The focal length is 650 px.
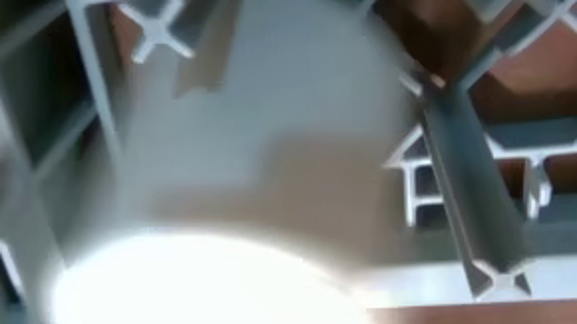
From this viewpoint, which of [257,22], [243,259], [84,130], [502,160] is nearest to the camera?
[243,259]

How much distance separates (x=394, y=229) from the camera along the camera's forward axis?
20.6 centimetres

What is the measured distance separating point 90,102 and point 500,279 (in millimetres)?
125

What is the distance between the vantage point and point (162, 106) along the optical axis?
0.470 feet

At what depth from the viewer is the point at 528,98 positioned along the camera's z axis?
20.0 cm

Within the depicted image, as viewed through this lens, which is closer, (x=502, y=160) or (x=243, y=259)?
(x=243, y=259)

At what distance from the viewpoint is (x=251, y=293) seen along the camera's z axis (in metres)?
0.117

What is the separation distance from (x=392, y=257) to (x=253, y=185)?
90 millimetres

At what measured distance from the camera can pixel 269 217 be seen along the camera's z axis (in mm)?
119

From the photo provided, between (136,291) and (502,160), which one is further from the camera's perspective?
(502,160)

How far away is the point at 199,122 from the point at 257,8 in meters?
0.040

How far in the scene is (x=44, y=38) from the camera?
0.168m

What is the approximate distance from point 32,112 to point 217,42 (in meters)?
0.052

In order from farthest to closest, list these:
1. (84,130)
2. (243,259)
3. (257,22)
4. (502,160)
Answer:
(502,160) → (84,130) → (257,22) → (243,259)

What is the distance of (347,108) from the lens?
150 mm

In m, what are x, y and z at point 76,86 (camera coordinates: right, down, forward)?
(-0.062, -0.022, 0.186)

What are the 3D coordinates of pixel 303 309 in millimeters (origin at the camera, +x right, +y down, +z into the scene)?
(3, 27, 118)

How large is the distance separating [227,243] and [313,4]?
0.079m

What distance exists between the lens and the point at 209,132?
0.438 ft

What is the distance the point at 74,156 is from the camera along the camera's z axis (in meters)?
0.176

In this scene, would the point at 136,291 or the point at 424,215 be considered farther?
the point at 424,215

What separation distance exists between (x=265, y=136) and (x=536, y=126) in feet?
0.335

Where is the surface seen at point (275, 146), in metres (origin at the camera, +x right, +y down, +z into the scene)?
(-0.003, -0.003, 0.133)
